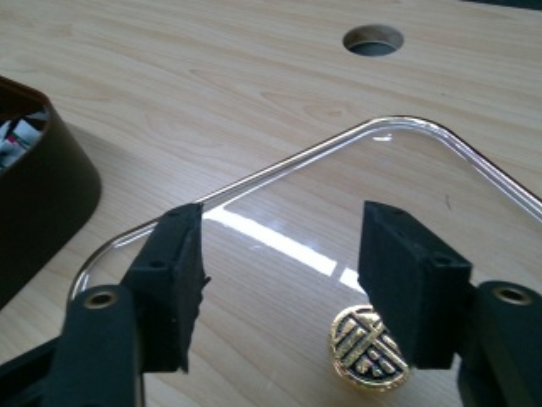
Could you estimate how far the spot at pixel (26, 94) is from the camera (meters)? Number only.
0.219
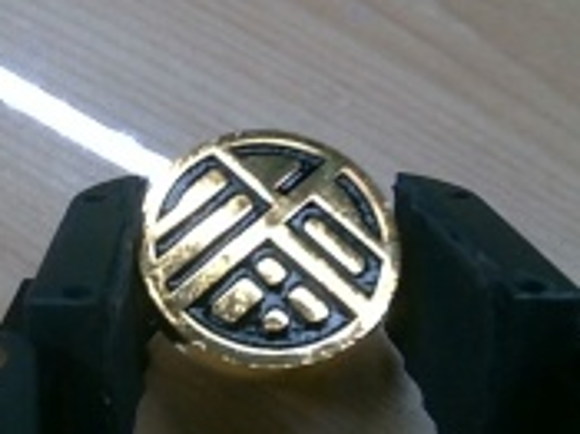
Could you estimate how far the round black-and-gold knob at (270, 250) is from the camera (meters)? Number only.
0.087
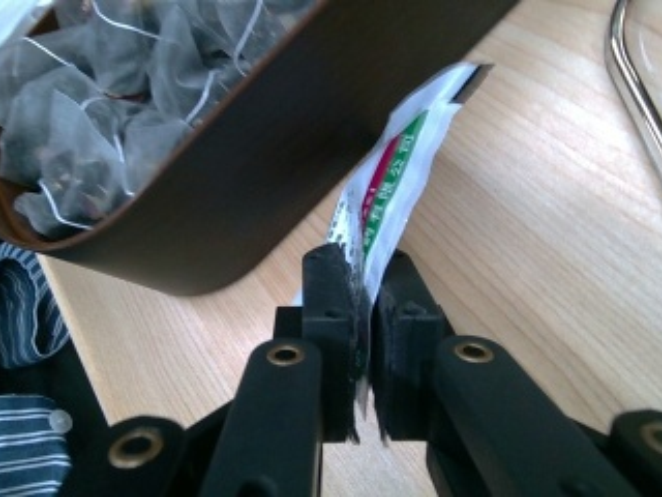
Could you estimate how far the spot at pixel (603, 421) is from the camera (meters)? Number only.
0.117
